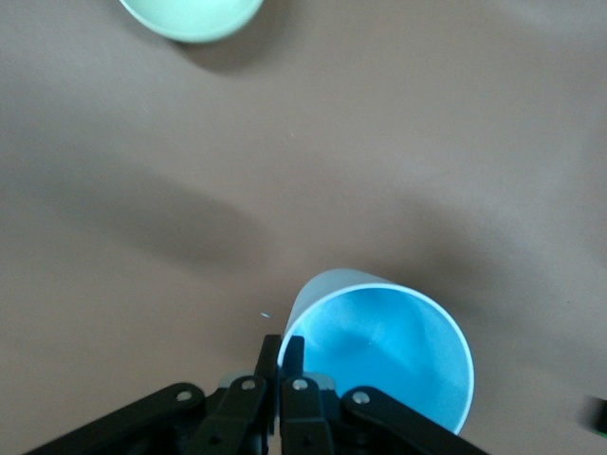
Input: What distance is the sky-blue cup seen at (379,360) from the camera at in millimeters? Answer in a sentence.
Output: Measured from the camera, the sky-blue cup seen at (379,360) is 207 mm away.
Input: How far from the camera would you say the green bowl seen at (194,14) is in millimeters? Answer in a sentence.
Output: Along the camera's viewing axis, the green bowl seen at (194,14) is 326 mm out.
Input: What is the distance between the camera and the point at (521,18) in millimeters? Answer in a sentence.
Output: The point at (521,18) has a depth from the camera of 365 mm.
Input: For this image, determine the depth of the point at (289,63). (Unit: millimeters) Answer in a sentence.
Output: The camera sees the point at (289,63) at a depth of 356 mm.
